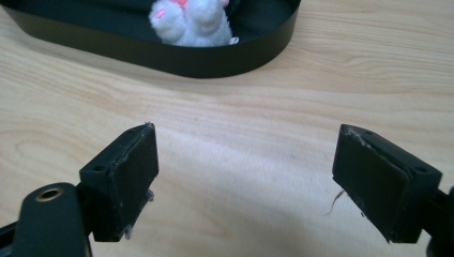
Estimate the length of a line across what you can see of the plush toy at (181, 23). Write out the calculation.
Physical span ≈ 5.2 cm
Endpoints: (151, 23), (228, 23)
Apparent span = 228 - 151 = 77 px
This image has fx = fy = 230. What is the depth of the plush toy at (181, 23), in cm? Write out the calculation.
Depth = focal length * physical span / apparent span = 230 * 5.2 / 77 = 15.5 cm
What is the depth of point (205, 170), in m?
0.142
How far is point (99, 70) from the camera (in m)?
0.192
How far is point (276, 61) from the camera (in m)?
0.188
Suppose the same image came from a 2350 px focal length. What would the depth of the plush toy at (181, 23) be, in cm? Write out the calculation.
Depth = focal length * physical span / apparent span = 2350 * 5.2 / 77 = 158.7 cm
